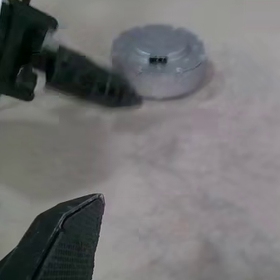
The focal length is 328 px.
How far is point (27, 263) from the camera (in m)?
0.06
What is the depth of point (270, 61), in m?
0.36
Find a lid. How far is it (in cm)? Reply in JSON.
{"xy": [157, 46], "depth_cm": 31.3}
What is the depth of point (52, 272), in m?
0.07
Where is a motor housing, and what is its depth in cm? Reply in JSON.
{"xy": [160, 79], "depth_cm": 30.2}
